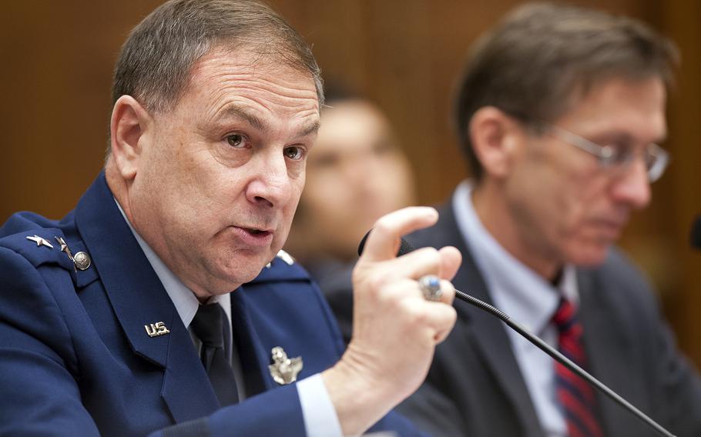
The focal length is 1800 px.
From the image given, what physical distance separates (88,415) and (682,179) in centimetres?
661

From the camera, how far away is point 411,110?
26.4ft

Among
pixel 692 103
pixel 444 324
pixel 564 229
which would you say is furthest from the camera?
pixel 692 103

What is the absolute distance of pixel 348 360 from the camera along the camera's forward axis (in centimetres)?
234

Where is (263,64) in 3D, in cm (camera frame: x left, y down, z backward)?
(13, -22, -261)

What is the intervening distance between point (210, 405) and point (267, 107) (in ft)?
1.47

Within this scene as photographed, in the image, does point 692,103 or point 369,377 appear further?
point 692,103

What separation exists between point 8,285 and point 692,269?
652cm

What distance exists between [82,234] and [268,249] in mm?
294

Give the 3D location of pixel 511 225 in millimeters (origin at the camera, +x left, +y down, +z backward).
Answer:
(-446, 20, -4969)

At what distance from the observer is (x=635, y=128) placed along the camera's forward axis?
15.6 feet

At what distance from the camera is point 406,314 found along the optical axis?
225 centimetres

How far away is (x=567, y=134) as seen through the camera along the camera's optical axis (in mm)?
4824

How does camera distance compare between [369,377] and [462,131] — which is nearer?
[369,377]

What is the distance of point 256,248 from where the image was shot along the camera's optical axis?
2.62 m

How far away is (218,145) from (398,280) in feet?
1.36

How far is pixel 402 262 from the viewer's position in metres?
2.32

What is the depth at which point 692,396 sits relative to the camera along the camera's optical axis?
16.5 ft

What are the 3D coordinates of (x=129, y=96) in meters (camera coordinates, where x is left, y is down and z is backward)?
(0.32, -0.18, -2.64)

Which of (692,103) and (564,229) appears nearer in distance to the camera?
(564,229)

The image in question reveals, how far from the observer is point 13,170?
700cm

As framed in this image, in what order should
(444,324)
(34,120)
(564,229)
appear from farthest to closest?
(34,120), (564,229), (444,324)

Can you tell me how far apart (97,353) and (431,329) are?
1.64 ft
